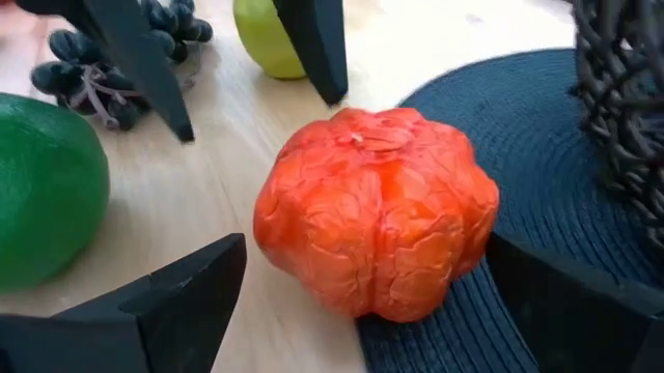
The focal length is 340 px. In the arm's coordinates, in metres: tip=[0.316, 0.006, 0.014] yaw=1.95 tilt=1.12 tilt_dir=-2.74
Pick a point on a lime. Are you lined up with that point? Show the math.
Lime: pixel (54, 164)
Spot straight below the gripper: (365, 245)
Offset right in the image ~ -0.110 m
Offset up in the image ~ 0.026 m
Image right, in the arm's axes = (cos(yaw), sin(yaw)) = (cos(1.95), sin(1.95)) = (-0.370, 0.929)
Image up, in the arm's axes = (-sin(yaw), cos(yaw)) = (-0.929, -0.370)
Move = offset right * image right + offset up * image up = -0.110 * (-0.370, 0.929) + 0.026 * (-0.929, -0.370) = (0.017, -0.112) m
Goal = tip + move = (0.316, 0.006) + (0.017, -0.112) = (0.333, -0.106) m
Distance to move = sqrt(0.017**2 + (-0.112)**2) = 0.113 m
Lined up (within 0.02 m)? 0.113 >= 0.02, so no
